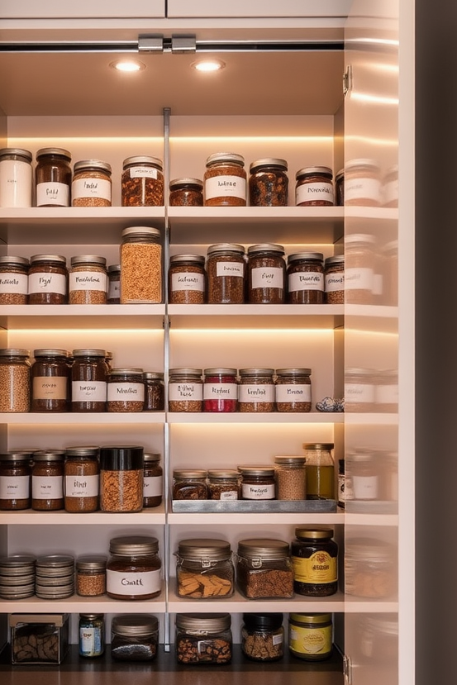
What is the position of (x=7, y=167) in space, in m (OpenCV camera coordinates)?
(-0.50, -0.39, 1.91)

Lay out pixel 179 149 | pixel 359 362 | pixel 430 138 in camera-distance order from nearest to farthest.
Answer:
pixel 359 362 < pixel 430 138 < pixel 179 149

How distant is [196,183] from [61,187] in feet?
1.02

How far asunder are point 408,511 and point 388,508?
0.21ft

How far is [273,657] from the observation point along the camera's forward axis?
6.47ft

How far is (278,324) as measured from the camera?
2.12 m

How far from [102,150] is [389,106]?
3.48ft

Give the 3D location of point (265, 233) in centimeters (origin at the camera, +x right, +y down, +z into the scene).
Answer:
(9, -27, 211)

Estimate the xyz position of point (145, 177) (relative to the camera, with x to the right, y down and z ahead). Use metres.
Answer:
(-0.19, -0.37, 1.93)

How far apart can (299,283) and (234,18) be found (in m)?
0.58

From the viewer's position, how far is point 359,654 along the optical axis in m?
1.52

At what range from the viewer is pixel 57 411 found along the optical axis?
6.27ft

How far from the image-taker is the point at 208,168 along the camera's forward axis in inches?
78.1

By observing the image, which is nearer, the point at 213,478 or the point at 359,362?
the point at 359,362

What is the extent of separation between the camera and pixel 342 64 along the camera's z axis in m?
1.92

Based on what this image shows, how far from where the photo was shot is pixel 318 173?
196 cm

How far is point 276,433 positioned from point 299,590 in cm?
44

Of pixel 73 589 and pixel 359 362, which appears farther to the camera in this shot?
pixel 73 589

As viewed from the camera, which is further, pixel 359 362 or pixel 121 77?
pixel 121 77

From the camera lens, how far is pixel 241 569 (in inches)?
77.8

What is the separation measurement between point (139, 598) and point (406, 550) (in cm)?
80

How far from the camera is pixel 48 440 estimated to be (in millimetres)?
2162

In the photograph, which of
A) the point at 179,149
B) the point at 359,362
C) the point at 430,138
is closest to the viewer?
the point at 359,362
